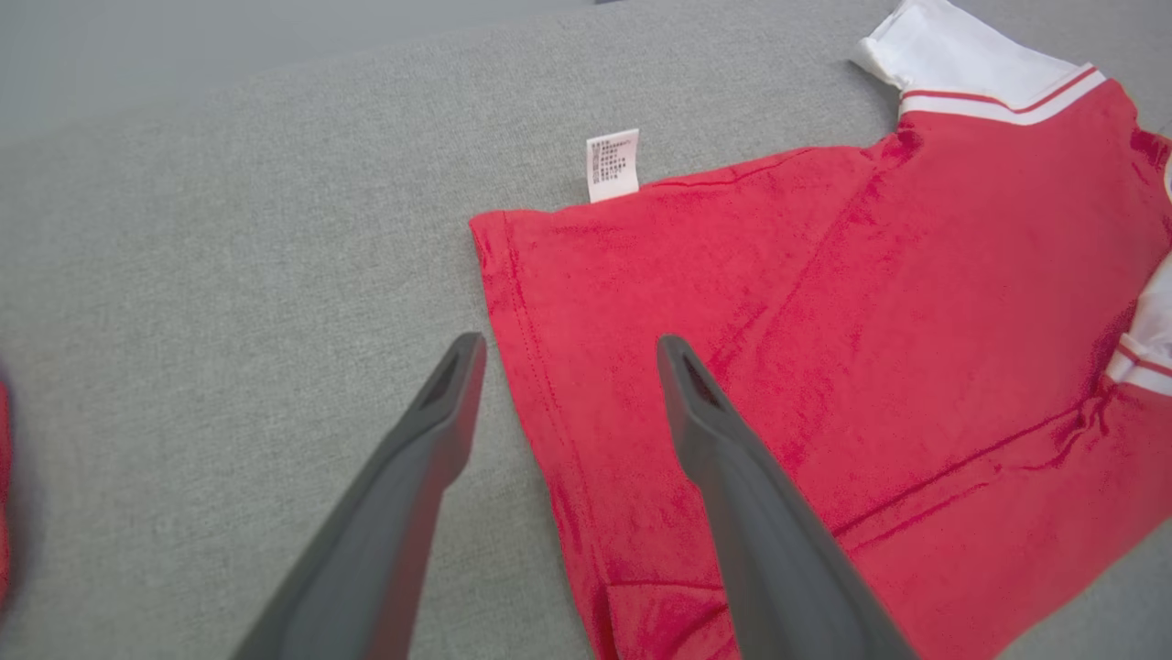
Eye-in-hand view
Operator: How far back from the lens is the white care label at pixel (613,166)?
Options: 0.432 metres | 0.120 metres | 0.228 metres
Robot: 0.228 metres
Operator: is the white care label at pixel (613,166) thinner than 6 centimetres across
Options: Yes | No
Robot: Yes
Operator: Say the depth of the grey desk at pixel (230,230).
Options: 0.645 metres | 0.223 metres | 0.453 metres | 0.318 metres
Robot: 0.223 metres
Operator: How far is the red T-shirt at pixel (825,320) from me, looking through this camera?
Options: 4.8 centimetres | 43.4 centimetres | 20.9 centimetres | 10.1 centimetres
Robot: 20.9 centimetres
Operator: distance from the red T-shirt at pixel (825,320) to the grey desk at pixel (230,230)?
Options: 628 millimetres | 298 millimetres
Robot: 298 millimetres
